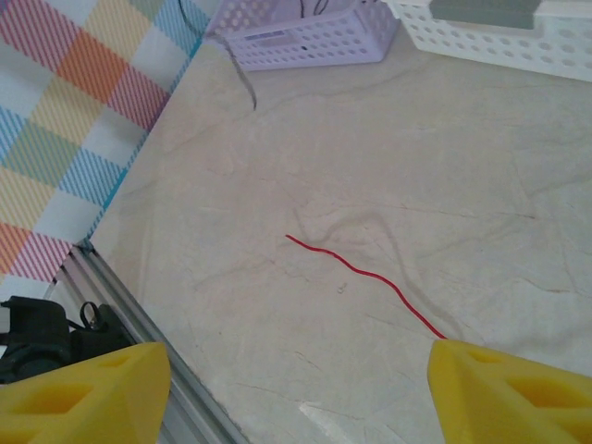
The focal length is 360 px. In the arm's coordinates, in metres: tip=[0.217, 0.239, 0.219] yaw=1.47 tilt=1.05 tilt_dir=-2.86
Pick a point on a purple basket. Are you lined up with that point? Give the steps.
Purple basket: at (265, 32)
Where the gripper would land, going straight down: (463, 389)
Offset right in the image ≈ -0.115 m
Offset up in the image ≈ 0.365 m
Image right, in the arm's axes = (cos(yaw), sin(yaw)) = (cos(1.47), sin(1.47)) = (0.101, 0.995)
Image up, in the arm's axes = (-sin(yaw), cos(yaw)) = (-0.995, 0.101)
Move = offset right × image right + offset up × image up = -0.115 × (0.101, 0.995) + 0.365 × (-0.995, 0.101) = (-0.375, -0.078) m
Goal = tip + move = (0.217, 0.239) + (-0.375, -0.078) = (-0.158, 0.161) m
Length of the move = √((-0.375)² + (-0.078)²) = 0.383 m
Lined up (within 0.02 m)? 0.383 ≥ 0.02, so no
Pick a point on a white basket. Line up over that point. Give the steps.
White basket: at (556, 48)
Where the gripper would land, going straight down: (463, 389)
Offset right in the image ≈ 0.116 m
Offset up in the image ≈ 0.217 m
Image right, in the arm's axes = (cos(yaw), sin(yaw)) = (cos(1.47), sin(1.47)) = (0.101, 0.995)
Image up, in the arm's axes = (-sin(yaw), cos(yaw)) = (-0.995, 0.101)
Move = offset right × image right + offset up × image up = 0.116 × (0.101, 0.995) + 0.217 × (-0.995, 0.101) = (-0.204, 0.137) m
Goal = tip + move = (0.217, 0.239) + (-0.204, 0.137) = (0.013, 0.376) m
Length of the move = √((-0.204)² + 0.137²) = 0.246 m
Lined up before the move (within 0.02 m)? 0.246 ≥ 0.02, so no
